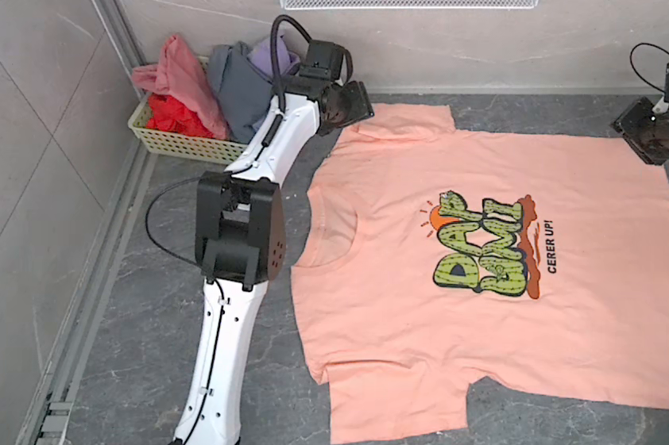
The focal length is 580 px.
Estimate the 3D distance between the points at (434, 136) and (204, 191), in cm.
57.7
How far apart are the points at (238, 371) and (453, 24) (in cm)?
72.9
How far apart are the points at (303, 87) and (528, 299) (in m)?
0.49
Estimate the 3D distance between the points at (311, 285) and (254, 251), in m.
0.30
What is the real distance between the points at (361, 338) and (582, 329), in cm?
34.6
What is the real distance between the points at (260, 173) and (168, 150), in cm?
50.2
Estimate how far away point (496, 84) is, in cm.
125.9
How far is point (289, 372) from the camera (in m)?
0.87
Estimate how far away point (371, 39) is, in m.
1.16
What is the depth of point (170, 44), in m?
1.11
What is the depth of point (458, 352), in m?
0.88
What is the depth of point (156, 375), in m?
0.86
